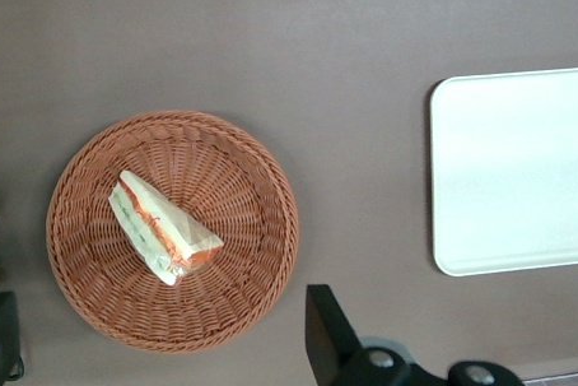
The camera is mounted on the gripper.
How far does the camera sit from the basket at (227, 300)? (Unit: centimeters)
62.1
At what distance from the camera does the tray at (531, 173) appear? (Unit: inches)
25.7
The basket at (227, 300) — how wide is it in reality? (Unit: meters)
0.293
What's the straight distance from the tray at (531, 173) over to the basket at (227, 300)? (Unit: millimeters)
435
